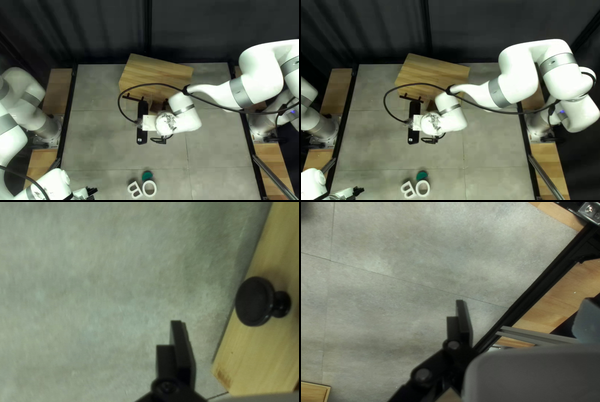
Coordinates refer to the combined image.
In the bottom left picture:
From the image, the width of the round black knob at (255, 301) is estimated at 3.0 cm.
